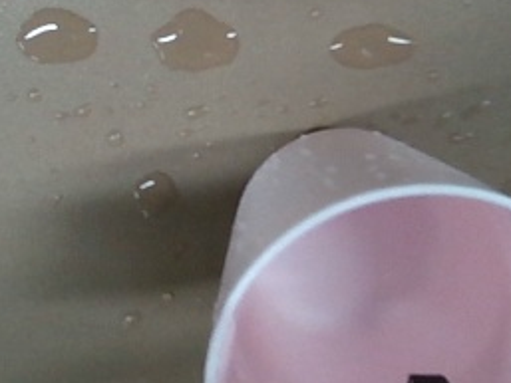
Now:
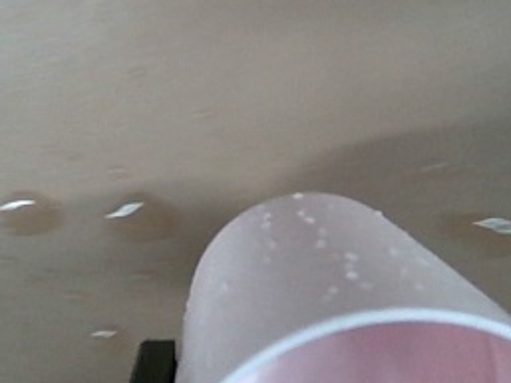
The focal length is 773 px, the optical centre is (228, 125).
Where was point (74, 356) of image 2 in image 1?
[115, 211]
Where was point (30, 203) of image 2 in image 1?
[61, 26]
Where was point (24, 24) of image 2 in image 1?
out of view
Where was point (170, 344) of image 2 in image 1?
on the gripper
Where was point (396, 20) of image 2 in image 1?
out of view
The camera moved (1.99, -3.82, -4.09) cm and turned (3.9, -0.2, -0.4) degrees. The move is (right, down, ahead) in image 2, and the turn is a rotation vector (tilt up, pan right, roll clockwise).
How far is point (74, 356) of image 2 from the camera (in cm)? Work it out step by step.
In image 1: (115, 211)
Lens distortion: small
Corrected for the turn = (115, 211) rotated by (-3.9, 0.2, 0.4) degrees = (116, 264)
Disparity in y = 264 - 356 = -92 px
Pixels from centre = 264 - 125 = 139 px
Depth = (focal length * move down - pixels from centre * move ahead) / disparity = (773 * (-3.82) - 139 * (-4.09)) / (-92) = (-2952.86 - (-568.51)) / (-92) = -2384.35 / (-92) = 25.9 cm
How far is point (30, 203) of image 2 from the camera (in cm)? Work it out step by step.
In image 1: (61, 26)
Lens distortion: small
Corrected for the turn = (61, 26) rotated by (-3.9, 0.2, 0.4) degrees = (65, 78)
Disparity in y = 78 - 203 = -125 px
Pixels from centre = 78 - 125 = -47 px
Depth = (focal length * move down - pixels from centre * move ahead) / disparity = (773 * (-3.82) - (-47) * (-4.09)) / (-125) = (-2952.86 - 192.23) / (-125) = -3145.09 / (-125) = 25.2 cm
